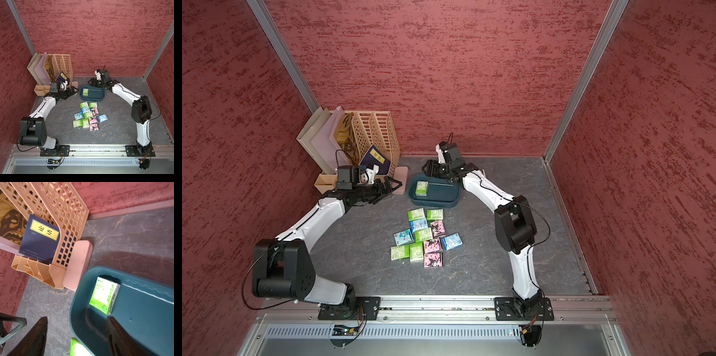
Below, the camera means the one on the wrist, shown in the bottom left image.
* **nearest fingertip candidate the storage box seen at (163, 317) vs the file organiser seen at (58, 204):** The storage box.
